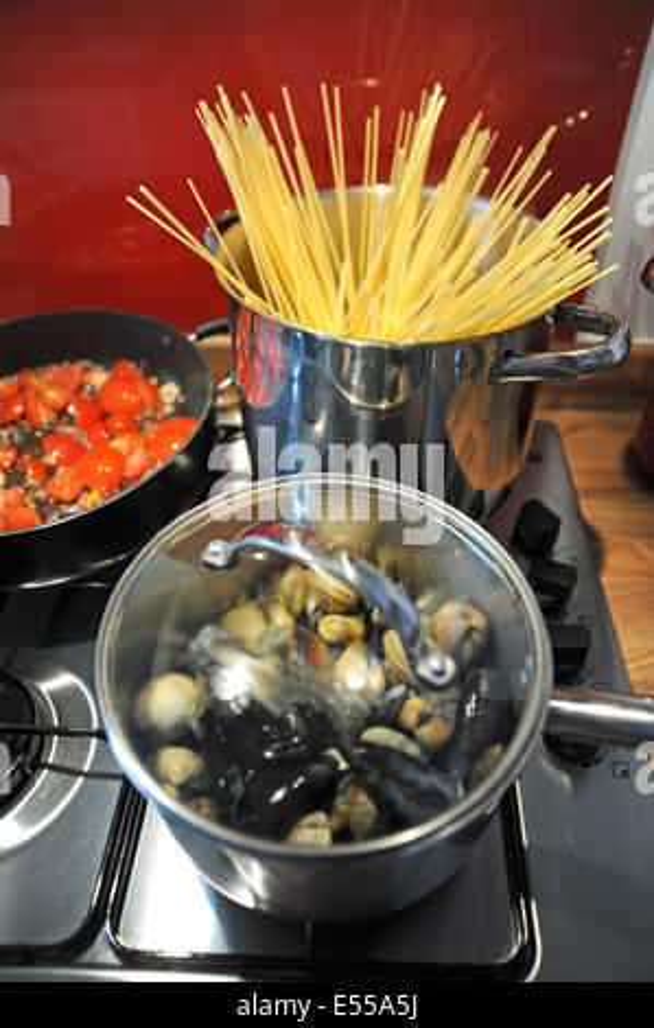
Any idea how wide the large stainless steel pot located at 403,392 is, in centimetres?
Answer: approx. 22.2 cm
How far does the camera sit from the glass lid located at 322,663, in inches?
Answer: approx. 19.2 in
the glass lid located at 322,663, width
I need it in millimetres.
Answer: approx. 182 mm
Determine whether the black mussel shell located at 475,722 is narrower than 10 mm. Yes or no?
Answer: no
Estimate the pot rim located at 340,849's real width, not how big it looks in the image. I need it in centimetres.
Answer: approx. 19.0 cm
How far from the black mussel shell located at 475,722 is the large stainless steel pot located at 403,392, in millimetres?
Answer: approx. 188 mm
